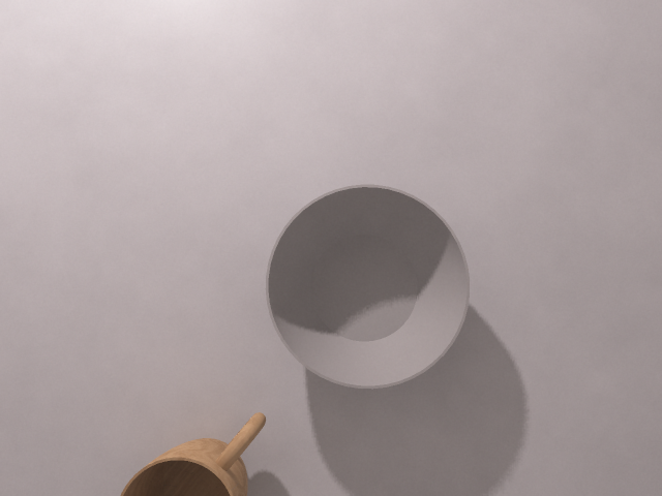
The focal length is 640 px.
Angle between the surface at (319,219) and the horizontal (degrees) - 61°
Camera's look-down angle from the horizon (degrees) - 84°
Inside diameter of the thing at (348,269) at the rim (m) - 0.13 m
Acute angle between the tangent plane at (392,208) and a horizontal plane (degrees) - 61°
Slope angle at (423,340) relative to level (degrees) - 58°
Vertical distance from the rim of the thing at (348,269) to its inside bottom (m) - 0.05 m
